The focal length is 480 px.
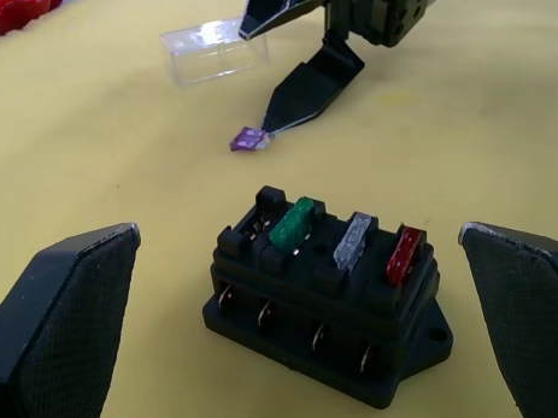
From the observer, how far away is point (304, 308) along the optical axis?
5.53 inches

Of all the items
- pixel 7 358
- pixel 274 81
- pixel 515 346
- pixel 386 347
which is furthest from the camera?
pixel 274 81

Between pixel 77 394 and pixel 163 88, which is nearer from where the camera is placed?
pixel 77 394

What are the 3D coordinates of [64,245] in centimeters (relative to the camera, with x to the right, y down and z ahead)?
(-3.7, 0.6, 8.0)

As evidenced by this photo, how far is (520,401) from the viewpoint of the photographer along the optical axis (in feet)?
0.28

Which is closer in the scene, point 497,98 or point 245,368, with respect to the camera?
point 245,368

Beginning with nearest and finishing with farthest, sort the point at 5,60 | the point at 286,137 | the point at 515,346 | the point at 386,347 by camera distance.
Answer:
the point at 515,346 < the point at 386,347 < the point at 286,137 < the point at 5,60

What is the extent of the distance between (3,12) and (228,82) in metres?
0.24

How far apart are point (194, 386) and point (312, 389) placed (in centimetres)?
3.6

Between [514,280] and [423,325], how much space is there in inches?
2.65

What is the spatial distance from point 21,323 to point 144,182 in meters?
0.17

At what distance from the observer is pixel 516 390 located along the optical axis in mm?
85

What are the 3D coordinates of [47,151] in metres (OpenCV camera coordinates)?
(-0.125, -0.031, 0.248)

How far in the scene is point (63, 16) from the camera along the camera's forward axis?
1.373 feet

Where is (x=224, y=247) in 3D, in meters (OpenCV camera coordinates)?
(-0.017, 0.012, 0.147)

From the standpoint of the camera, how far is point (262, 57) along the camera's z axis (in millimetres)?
309

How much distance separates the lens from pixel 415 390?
140mm

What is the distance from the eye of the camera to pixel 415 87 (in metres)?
0.27

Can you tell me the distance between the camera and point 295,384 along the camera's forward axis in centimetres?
14.4

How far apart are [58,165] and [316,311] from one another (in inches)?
6.60

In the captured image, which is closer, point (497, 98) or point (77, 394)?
point (77, 394)

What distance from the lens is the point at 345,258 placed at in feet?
0.45

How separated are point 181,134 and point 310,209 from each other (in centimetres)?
12.5
